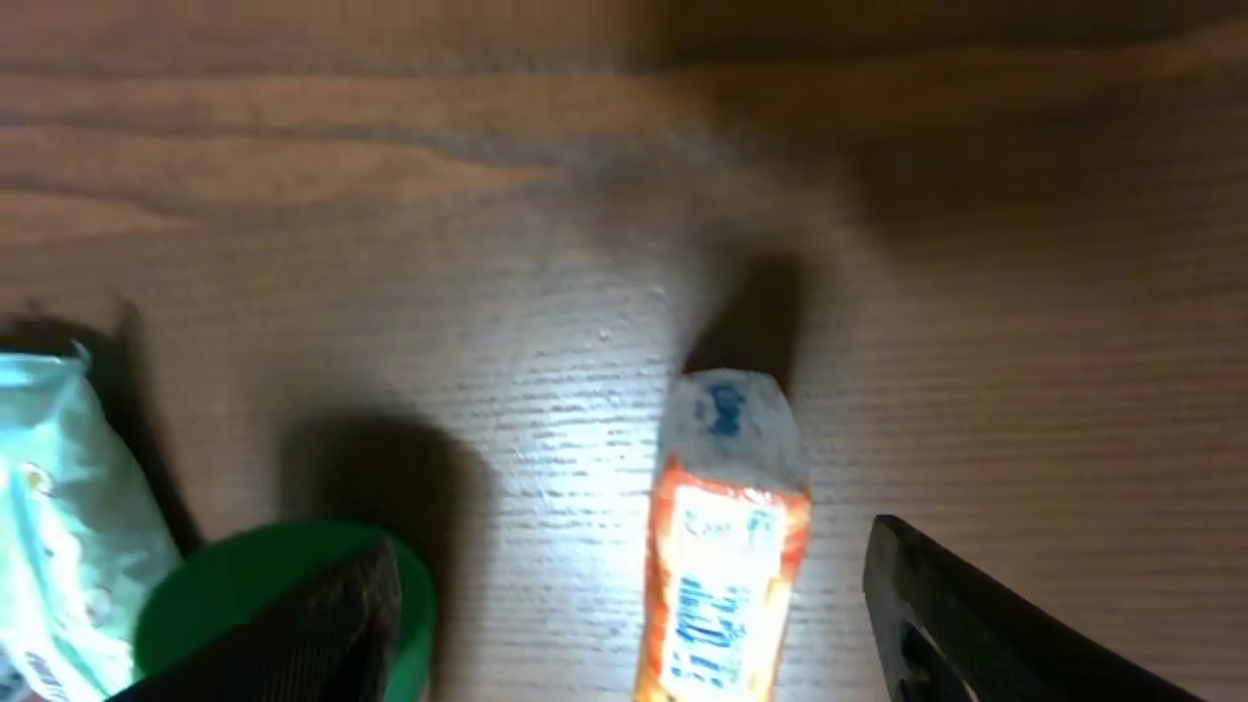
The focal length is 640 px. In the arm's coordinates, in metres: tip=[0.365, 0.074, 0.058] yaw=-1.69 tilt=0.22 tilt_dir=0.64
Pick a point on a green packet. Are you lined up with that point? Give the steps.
Green packet: at (88, 552)
Going straight down, the gripper lands at: (637, 502)
Error right in the picture ≈ -0.152 m
Error up in the picture ≈ -0.040 m
Picture right, in the arm's axes = (cos(yaw), sin(yaw)) = (cos(-1.69), sin(-1.69)) = (-0.119, -0.993)
Picture up, in the arm's axes = (-sin(yaw), cos(yaw)) = (0.993, -0.119)
Move = error right · picture right + error up · picture up = -0.152 · (-0.119, -0.993) + (-0.040) · (0.993, -0.119) = (-0.022, 0.156) m
Goal = tip + move = (0.365, 0.074) + (-0.022, 0.156) = (0.343, 0.230) m
Distance to move = √((-0.022)² + 0.156²) = 0.158 m
Lined up (within 0.02 m)? 0.158 ≥ 0.02, so no
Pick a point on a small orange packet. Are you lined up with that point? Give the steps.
Small orange packet: at (730, 498)
Going straight down, the gripper lands at: (637, 502)
Error right in the picture ≈ 0.016 m
Error up in the picture ≈ 0.007 m
Picture right, in the arm's axes = (cos(yaw), sin(yaw)) = (cos(-1.69), sin(-1.69)) = (-0.119, -0.993)
Picture up, in the arm's axes = (-sin(yaw), cos(yaw)) = (0.993, -0.119)
Move = error right · picture right + error up · picture up = 0.016 · (-0.119, -0.993) + 0.007 · (0.993, -0.119) = (0.005, -0.017) m
Goal = tip + move = (0.365, 0.074) + (0.005, -0.017) = (0.370, 0.057) m
Distance to move = √(0.005² + (-0.017)²) = 0.018 m
Lined up (within 0.02 m)? 0.018 < 0.02, so yes
